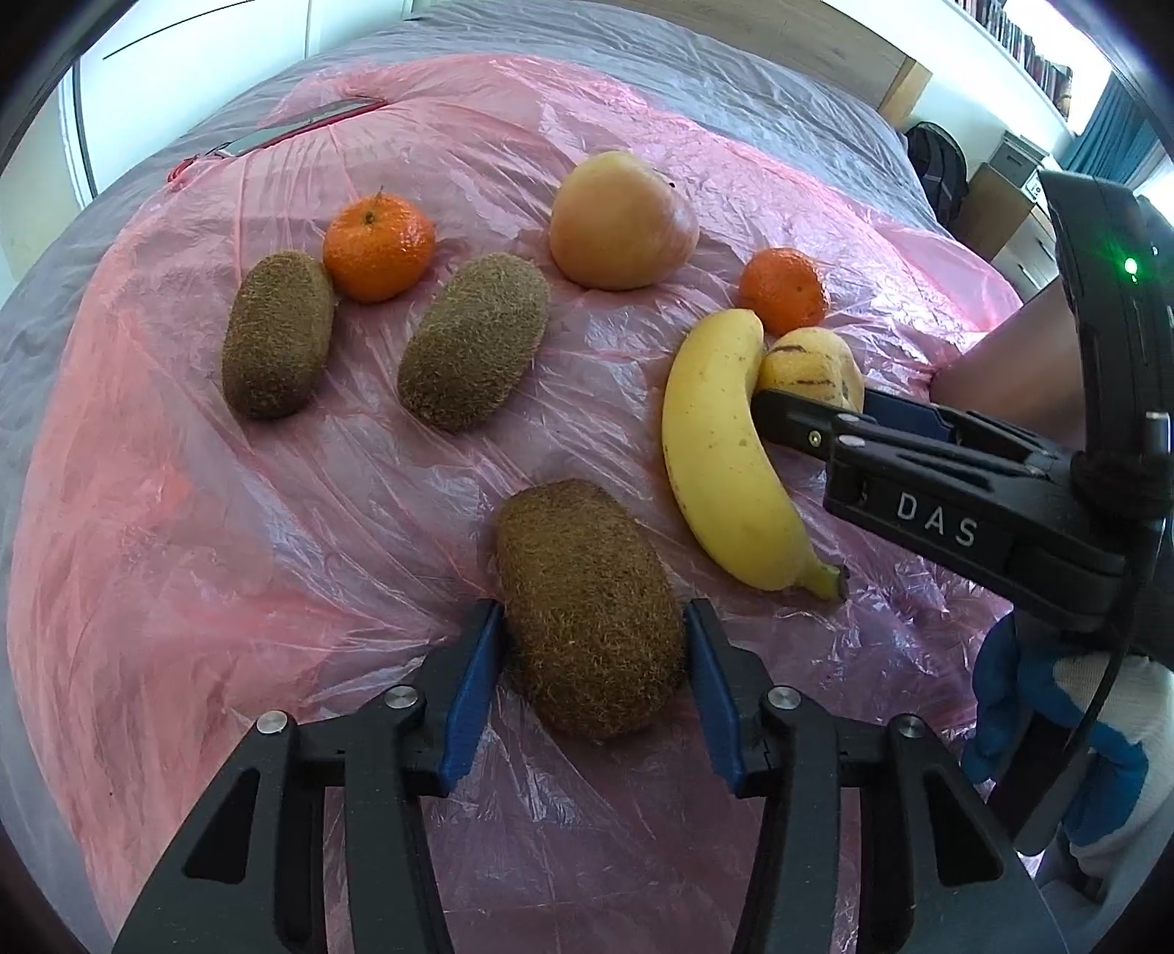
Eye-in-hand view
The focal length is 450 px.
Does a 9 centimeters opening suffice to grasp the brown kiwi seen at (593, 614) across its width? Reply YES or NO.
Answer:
YES
